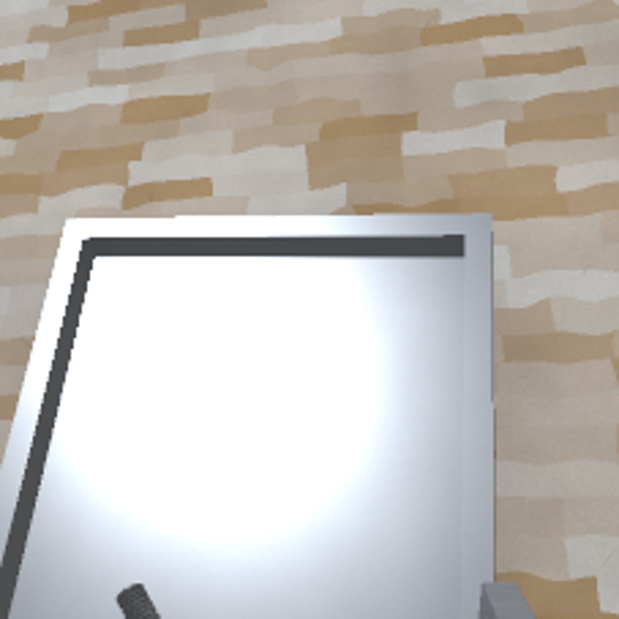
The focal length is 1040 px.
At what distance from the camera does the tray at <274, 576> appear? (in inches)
10.8
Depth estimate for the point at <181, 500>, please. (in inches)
11.3
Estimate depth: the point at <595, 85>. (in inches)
13.3
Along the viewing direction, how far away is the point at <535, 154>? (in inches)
12.9
